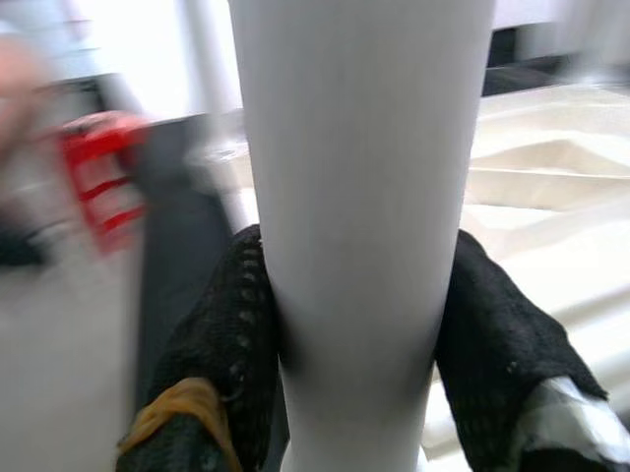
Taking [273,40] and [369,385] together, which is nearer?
[273,40]

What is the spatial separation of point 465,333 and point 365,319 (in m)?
0.018

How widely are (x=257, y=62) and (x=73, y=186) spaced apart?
992mm

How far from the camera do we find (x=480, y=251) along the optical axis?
0.073 m

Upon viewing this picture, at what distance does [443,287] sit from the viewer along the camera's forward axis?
67mm

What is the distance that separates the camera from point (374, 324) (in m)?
0.065

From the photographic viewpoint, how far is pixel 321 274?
62 mm

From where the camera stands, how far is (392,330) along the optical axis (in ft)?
0.217

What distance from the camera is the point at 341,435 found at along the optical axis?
8.3 cm

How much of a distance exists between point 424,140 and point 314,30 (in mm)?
20

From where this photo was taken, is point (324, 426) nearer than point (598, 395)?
No

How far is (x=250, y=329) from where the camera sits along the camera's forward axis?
0.202 feet

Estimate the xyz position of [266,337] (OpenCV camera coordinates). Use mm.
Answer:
(-8, 18, 66)

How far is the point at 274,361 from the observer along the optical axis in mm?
70

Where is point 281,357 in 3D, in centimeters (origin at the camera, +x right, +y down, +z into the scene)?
(-0.7, 2.5, 8.0)

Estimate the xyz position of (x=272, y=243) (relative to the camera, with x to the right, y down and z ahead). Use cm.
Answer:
(-0.7, 0.2, 6.5)

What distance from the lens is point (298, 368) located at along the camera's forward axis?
0.254 feet

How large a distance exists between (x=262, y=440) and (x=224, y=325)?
1.9 cm

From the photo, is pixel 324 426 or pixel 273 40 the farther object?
pixel 324 426

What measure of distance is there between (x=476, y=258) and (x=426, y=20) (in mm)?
42

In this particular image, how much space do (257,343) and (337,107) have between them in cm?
3.7
